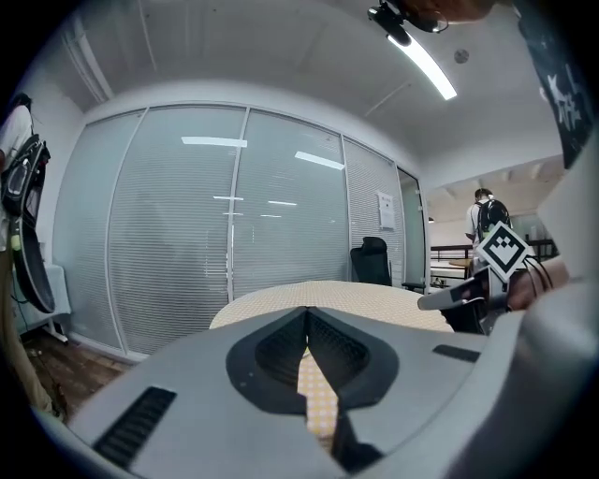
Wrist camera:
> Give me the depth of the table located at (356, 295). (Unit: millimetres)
712 millimetres
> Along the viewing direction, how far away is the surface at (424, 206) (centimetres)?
213.9 centimetres
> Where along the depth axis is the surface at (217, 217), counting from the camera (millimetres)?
916 millimetres
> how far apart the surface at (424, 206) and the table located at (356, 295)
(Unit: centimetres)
264.0 centimetres
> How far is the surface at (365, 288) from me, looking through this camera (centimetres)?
82.0 centimetres
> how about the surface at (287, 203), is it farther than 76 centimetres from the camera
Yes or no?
Yes
